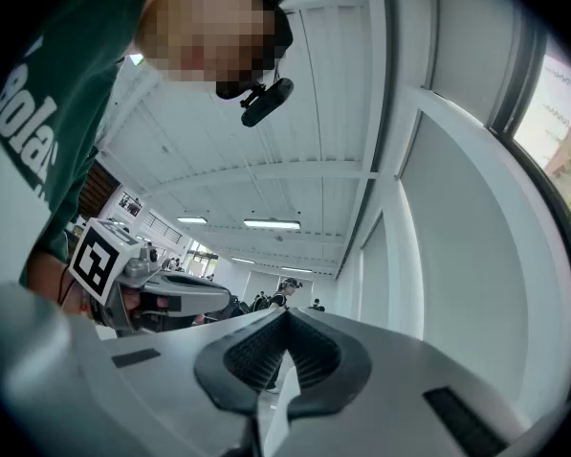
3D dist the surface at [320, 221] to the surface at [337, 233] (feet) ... 1.8
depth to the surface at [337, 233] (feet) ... 10.2
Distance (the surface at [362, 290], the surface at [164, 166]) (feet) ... 14.5
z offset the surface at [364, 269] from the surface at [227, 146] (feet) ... 1.7
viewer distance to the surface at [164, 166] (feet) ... 7.5
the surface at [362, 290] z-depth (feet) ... 7.5
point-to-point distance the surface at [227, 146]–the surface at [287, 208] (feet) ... 4.8
